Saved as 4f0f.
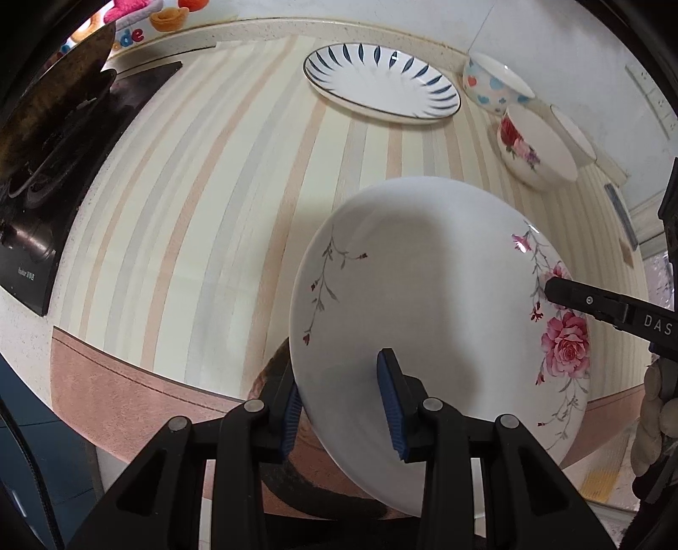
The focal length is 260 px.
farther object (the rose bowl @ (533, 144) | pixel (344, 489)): the rose bowl @ (533, 144)
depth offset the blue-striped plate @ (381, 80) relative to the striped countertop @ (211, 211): 7.0 centimetres
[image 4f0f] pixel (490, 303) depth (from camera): 17.5 centimetres
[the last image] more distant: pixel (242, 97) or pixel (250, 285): pixel (242, 97)
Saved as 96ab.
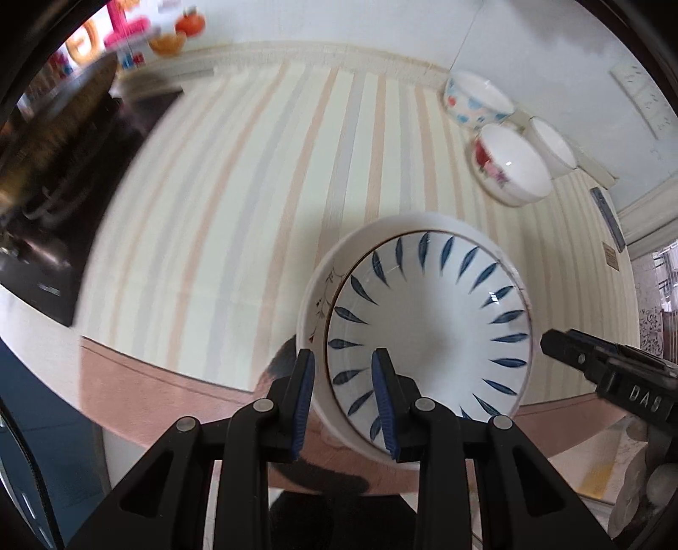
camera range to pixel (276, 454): 6.3 centimetres
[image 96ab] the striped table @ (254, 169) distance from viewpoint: 24.9 centimetres
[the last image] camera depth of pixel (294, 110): 27.9 centimetres
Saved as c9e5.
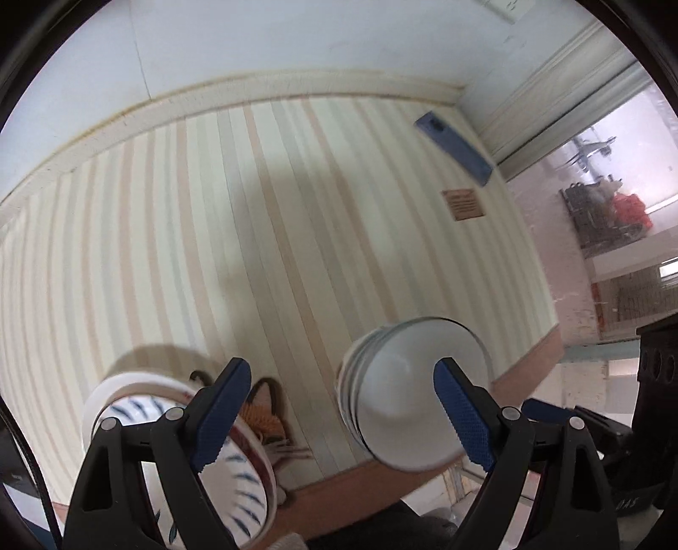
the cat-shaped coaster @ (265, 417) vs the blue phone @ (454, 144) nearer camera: the cat-shaped coaster
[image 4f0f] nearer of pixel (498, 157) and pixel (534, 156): pixel (534, 156)
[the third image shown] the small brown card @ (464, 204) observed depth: 34.6 centimetres
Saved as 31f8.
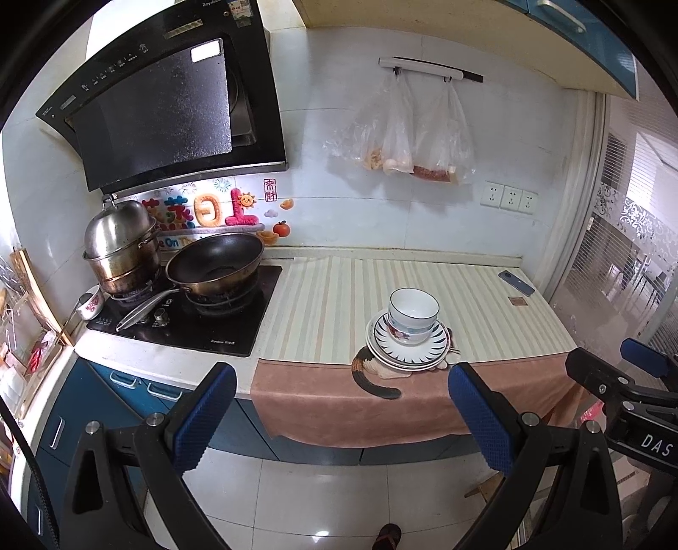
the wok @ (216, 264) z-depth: 76.6 centimetres
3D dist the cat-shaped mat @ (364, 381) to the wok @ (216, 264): 57.9 centimetres
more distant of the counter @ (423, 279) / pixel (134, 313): the counter @ (423, 279)
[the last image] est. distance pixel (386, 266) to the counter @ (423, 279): 14.5 centimetres
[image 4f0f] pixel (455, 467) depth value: 5.0 centimetres
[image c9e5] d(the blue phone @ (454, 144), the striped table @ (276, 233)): 34.3 centimetres
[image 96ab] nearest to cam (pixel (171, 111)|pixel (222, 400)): pixel (222, 400)
